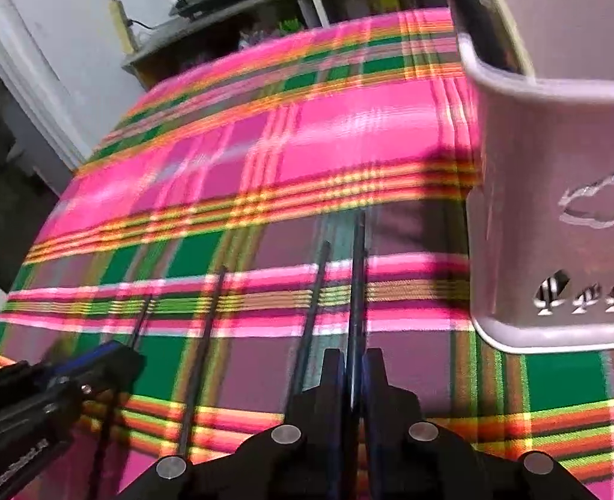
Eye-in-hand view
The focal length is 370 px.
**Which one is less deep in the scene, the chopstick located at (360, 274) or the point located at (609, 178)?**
the point located at (609, 178)

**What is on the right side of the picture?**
A pale pinkish plastic container.

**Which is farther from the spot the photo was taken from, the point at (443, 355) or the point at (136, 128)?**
the point at (136, 128)

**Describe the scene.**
A table is covered with a bright plaid cloth in pink, green, orange and yellow. Several thin dark sticks lie on it near black gripper parts, and a pale plastic container with cut-out shapes stands on the cloth. The background is dim and cluttered.

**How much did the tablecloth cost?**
Can't tell from the photo.

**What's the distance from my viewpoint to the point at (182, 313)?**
20.5 cm

